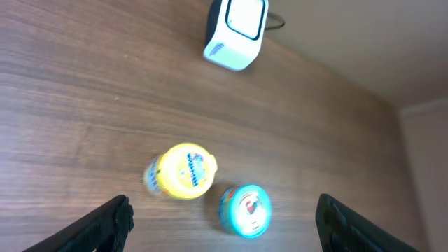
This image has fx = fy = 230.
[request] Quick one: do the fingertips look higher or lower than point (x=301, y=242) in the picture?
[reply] The fingertips are higher in the picture.
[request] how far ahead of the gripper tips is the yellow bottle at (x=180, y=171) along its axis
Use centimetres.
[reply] Roughly 10.9 cm ahead of the tips.
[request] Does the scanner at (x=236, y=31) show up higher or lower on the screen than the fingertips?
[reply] In the photo, the scanner at (x=236, y=31) appears higher than the fingertips.
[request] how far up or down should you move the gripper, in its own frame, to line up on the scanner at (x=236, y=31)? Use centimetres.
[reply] The up/down move of the end effector in its own frame that lines it up with the scanner at (x=236, y=31) is 4.9 cm up.
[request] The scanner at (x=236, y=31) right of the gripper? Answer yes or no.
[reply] Yes.
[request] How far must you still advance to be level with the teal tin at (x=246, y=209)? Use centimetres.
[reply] Still 16.3 cm.
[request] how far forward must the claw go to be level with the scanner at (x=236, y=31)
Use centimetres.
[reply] 32.2 cm along the approach axis.
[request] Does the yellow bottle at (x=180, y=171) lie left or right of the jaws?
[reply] It's left for the yellow bottle at (x=180, y=171).
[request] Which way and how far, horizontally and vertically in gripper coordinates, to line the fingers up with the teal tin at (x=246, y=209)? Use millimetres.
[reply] To center the teal tin at (x=246, y=209) on the tool axis, the gripper moves 31 mm to the right and 172 mm down.
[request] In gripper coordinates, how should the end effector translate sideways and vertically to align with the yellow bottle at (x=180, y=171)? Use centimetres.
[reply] Go 4.2 cm to the left and 6.5 cm down.
